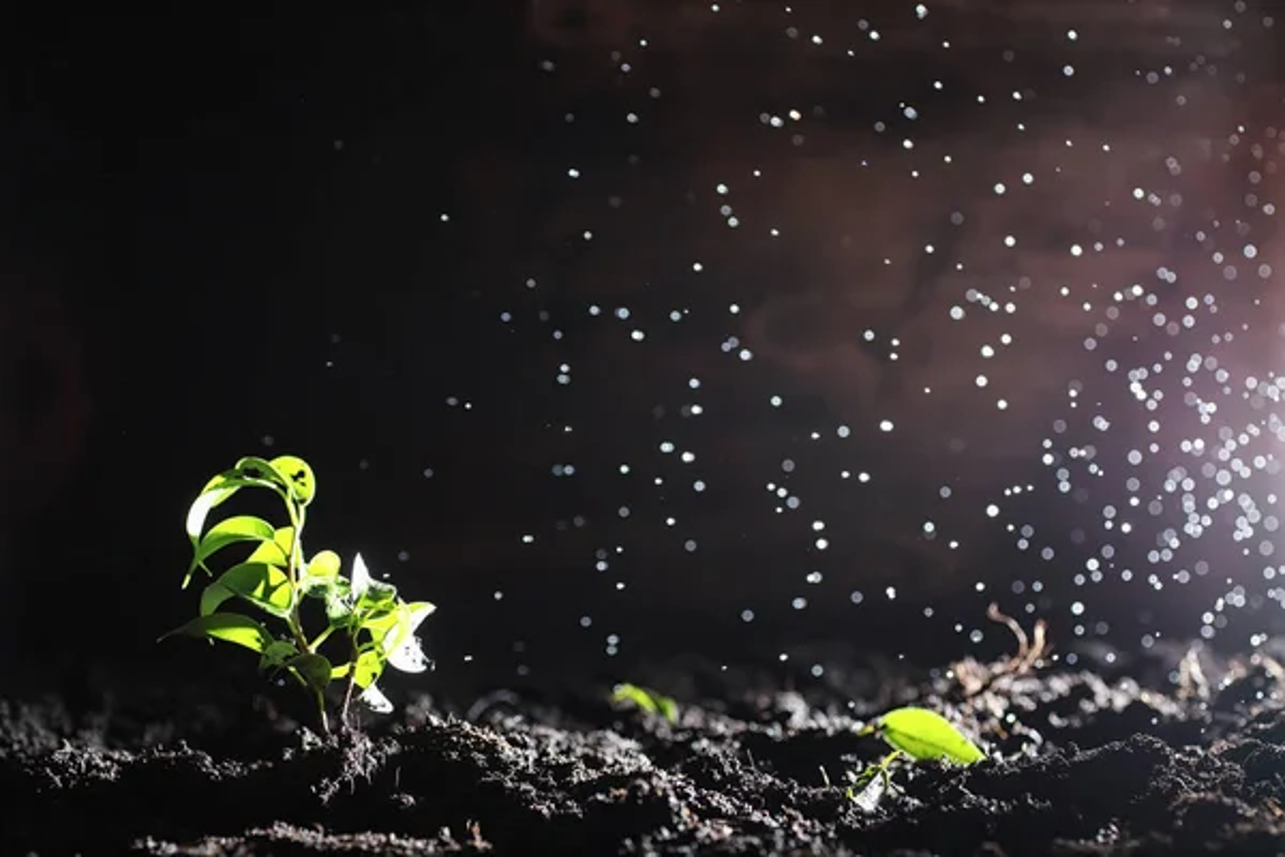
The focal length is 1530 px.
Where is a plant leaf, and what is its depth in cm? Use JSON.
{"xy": [228, 630], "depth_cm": 52.9}
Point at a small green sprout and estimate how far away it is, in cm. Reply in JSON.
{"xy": [292, 588], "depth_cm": 52.3}
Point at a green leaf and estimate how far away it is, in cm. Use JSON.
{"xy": [926, 735], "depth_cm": 53.7}
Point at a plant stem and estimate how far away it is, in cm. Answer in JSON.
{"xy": [352, 680], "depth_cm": 53.7}
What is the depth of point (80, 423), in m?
0.722
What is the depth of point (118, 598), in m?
0.728
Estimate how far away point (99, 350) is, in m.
0.722
